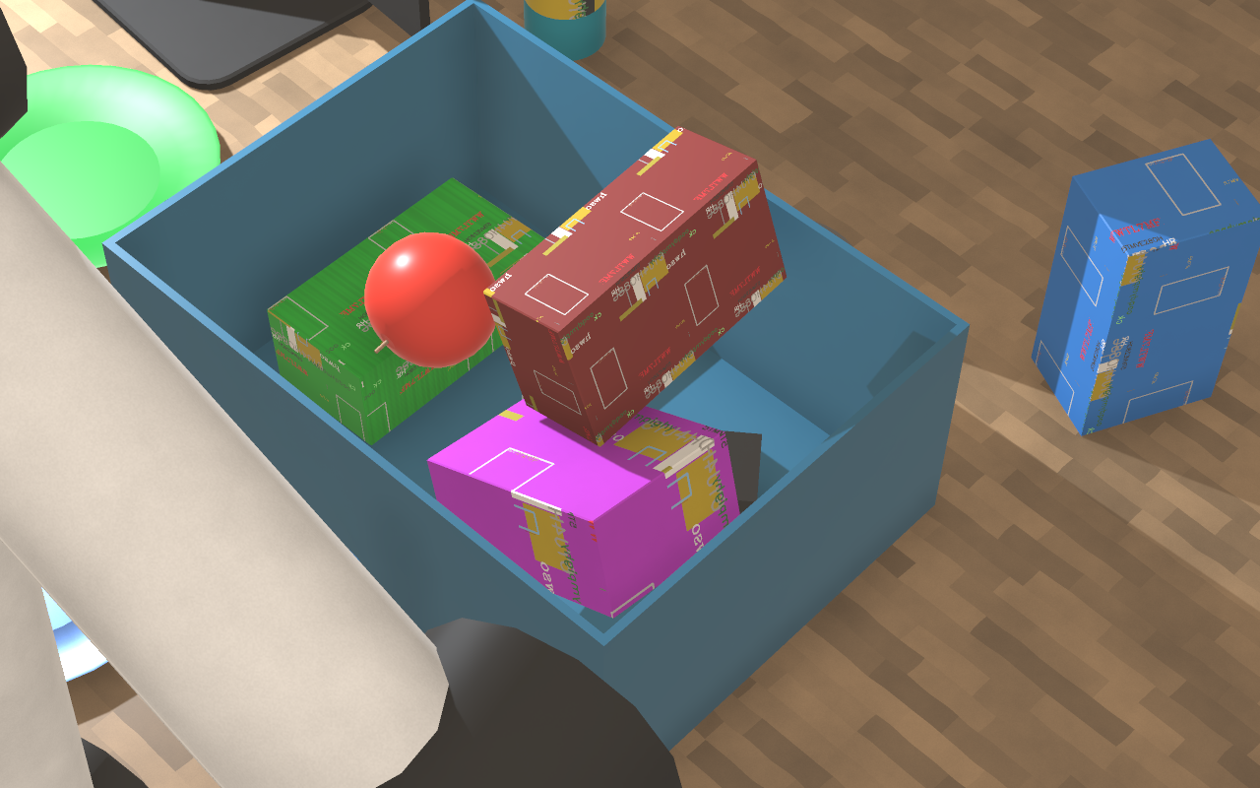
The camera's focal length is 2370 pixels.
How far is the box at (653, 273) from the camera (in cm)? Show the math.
Real size ≈ 17.9 cm
Edge pixels: (519, 387), (761, 182)
Size in the image = √((761 − 519)² + (387 − 182)²) = 317 px
Depth = focal length × real size ÷ size in the image = 2370 × 17.9 ÷ 317 = 133.8 cm
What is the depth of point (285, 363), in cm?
150.3
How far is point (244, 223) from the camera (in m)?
1.452
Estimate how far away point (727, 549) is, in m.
1.252
